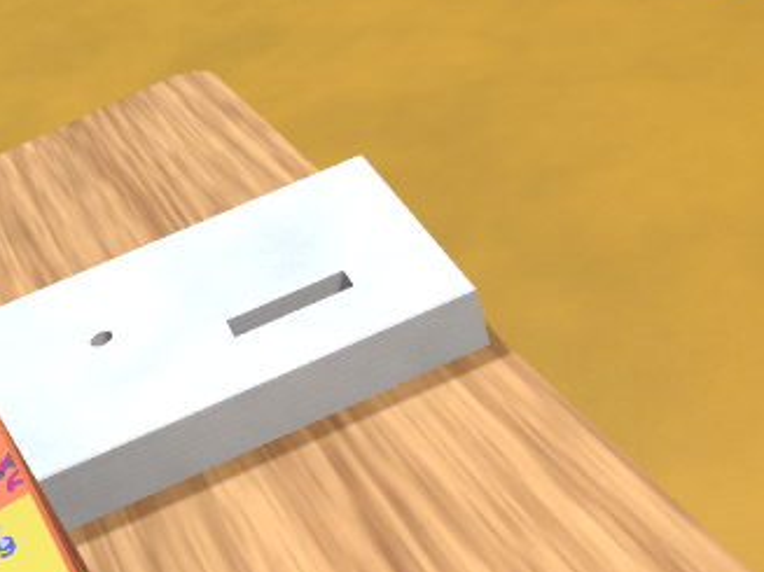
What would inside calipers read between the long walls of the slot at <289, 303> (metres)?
0.008
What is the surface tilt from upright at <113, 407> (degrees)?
90
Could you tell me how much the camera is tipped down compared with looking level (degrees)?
35
